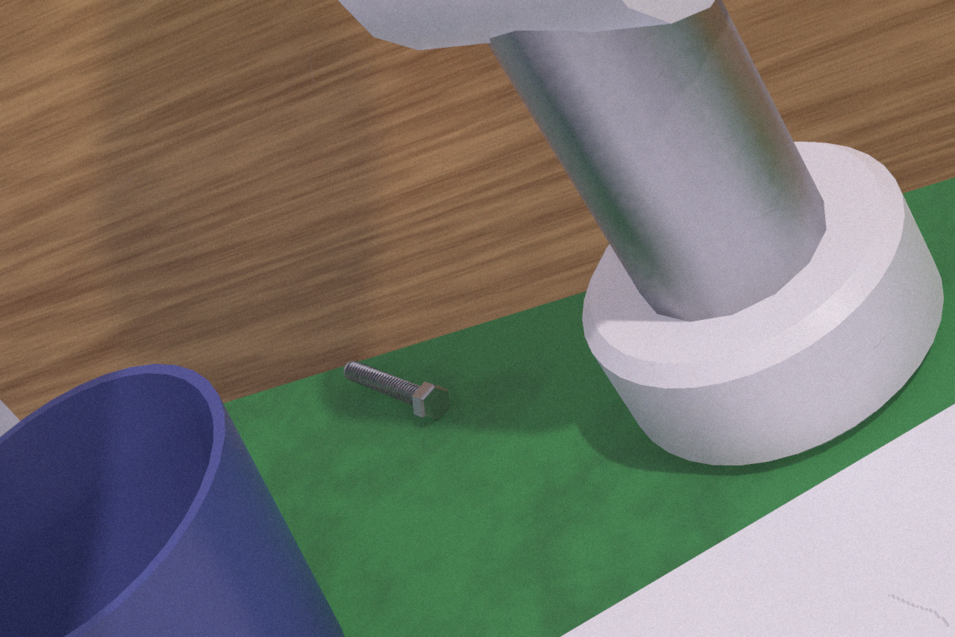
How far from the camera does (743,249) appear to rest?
396 millimetres

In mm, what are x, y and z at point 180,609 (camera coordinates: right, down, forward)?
(-63, 62, 381)

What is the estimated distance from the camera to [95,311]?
752mm

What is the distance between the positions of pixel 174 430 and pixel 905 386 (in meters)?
0.175

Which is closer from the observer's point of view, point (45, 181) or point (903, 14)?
point (903, 14)

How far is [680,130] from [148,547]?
0.180m

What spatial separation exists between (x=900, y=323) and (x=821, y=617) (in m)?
0.071

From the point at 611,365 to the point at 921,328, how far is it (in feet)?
0.233

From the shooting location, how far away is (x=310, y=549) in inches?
18.87

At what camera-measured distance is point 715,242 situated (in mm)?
394

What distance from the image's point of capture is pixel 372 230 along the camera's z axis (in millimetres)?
702

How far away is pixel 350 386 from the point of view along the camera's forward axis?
52.5 cm

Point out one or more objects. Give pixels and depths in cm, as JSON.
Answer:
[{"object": "bolt", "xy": [401, 389], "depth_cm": 49.8}]

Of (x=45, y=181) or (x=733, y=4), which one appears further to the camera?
(x=45, y=181)

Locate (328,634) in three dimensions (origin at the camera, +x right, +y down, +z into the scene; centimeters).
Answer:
(-3.6, 7.6, 43.1)

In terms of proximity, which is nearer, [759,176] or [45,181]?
[759,176]

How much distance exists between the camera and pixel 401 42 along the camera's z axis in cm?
38.5

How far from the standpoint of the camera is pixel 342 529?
1.570ft
